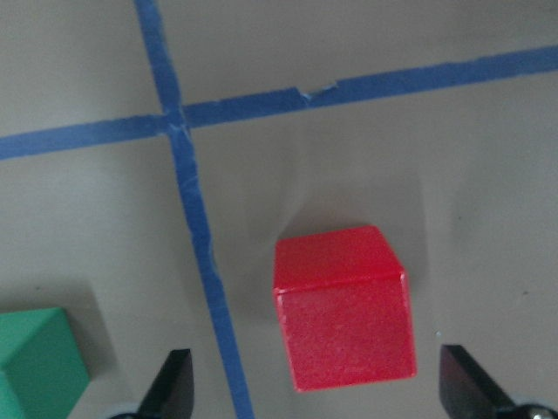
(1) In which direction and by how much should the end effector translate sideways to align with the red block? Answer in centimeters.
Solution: I need to move sideways to line up with the red block, and the move is 1 cm right.
